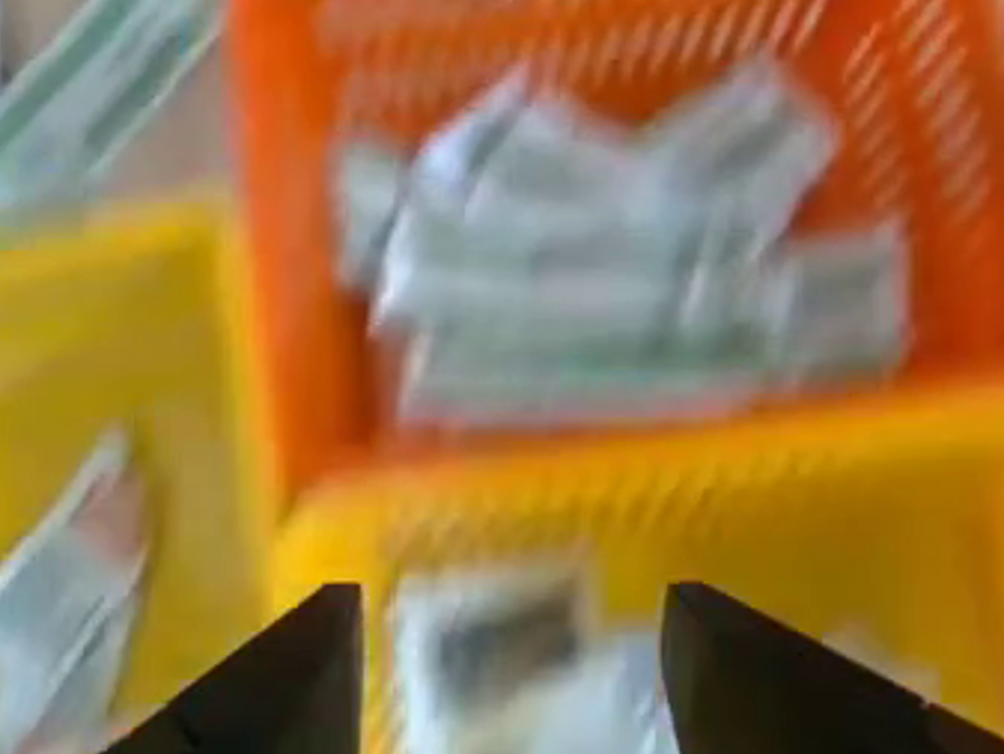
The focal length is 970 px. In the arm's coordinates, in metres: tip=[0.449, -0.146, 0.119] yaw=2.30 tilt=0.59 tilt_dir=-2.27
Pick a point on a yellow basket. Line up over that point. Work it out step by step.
Yellow basket: at (835, 537)
Where the gripper would land: (531, 646)
Error right in the picture ~ 0.069 m
Error up in the picture ~ 0.024 m
Picture right, in the arm's axes = (cos(yaw), sin(yaw)) = (cos(2.30), sin(2.30)) = (-0.666, 0.746)
Picture up, in the arm's axes = (-sin(yaw), cos(yaw)) = (-0.746, -0.666)
Move = error right * picture right + error up * picture up = 0.069 * (-0.666, 0.746) + 0.024 * (-0.746, -0.666) = (-0.064, 0.035) m
Goal = tip + move = (0.449, -0.146) + (-0.064, 0.035) = (0.385, -0.111) m
Distance to move = sqrt((-0.064)**2 + 0.035**2) = 0.073 m
Already lined up (within 0.02 m)? 0.073 >= 0.02, so no
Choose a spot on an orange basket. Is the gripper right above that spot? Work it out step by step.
Orange basket: at (624, 96)
Where the gripper would land: (531, 646)
Error right in the picture ~ 0.026 m
Error up in the picture ~ 0.132 m
Picture right, in the arm's axes = (cos(yaw), sin(yaw)) = (cos(2.30), sin(2.30)) = (-0.666, 0.746)
Picture up, in the arm's axes = (-sin(yaw), cos(yaw)) = (-0.746, -0.666)
Move = error right * picture right + error up * picture up = 0.026 * (-0.666, 0.746) + 0.132 * (-0.746, -0.666) = (-0.116, -0.069) m
Goal = tip + move = (0.449, -0.146) + (-0.116, -0.069) = (0.333, -0.215) m
Distance to move = sqrt((-0.116)**2 + (-0.069)**2) = 0.135 m
Lined up (within 0.02 m)? 0.135 >= 0.02, so no
